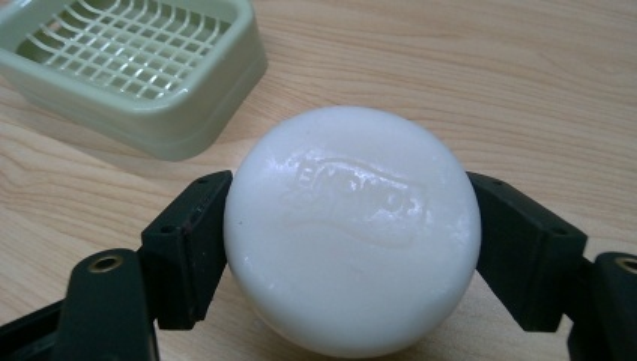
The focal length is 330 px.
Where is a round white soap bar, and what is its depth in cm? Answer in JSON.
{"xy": [352, 226], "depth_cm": 7.3}
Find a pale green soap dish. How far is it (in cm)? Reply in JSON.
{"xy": [144, 68], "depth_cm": 16.3}
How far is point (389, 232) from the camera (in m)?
0.072
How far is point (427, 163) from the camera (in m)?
0.079
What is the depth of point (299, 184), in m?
0.077
